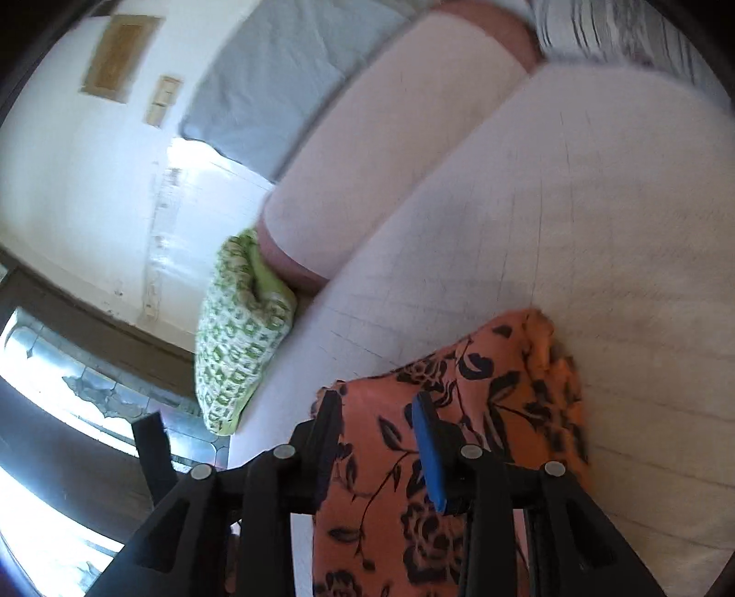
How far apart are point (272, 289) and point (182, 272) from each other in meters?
0.663

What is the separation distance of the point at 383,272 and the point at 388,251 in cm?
4.1

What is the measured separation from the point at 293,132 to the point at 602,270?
0.639m

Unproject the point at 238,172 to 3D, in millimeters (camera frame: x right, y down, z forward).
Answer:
(-416, -463, 721)

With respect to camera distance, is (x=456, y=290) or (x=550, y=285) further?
(x=456, y=290)

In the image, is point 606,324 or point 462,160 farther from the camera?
point 462,160

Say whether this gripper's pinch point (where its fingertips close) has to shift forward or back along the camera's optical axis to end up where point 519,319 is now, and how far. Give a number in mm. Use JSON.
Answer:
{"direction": "forward", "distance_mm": 30}

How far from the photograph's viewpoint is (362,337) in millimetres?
392

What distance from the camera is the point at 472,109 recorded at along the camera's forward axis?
35.3 centimetres

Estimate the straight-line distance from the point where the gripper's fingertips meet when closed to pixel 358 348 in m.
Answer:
0.258

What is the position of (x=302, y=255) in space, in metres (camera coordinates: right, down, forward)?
(-0.156, -0.148, 0.606)

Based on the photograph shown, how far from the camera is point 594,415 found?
0.416 ft

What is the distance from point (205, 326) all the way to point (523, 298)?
75.2cm

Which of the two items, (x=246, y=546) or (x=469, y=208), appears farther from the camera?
(x=469, y=208)

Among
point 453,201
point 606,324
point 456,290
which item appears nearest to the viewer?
point 606,324

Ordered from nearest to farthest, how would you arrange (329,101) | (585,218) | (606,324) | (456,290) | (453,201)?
(606,324), (585,218), (456,290), (453,201), (329,101)

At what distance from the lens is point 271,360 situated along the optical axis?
2.426 feet

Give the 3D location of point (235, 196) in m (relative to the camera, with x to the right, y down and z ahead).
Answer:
(-0.446, -0.406, 0.779)

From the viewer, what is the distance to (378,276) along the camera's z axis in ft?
1.415

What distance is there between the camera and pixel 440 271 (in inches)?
12.13

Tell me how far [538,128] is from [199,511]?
1.407 feet

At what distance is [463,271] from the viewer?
0.900 ft

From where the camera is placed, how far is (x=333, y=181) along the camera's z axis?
49.2cm

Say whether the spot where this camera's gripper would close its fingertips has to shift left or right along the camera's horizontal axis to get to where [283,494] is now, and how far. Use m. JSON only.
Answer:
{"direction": "left", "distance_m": 0.025}

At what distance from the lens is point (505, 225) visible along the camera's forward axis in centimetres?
24.9

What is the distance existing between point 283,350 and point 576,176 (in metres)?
0.681

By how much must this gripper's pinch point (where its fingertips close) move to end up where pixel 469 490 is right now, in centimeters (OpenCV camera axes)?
(2.6, 1.0, -6.4)
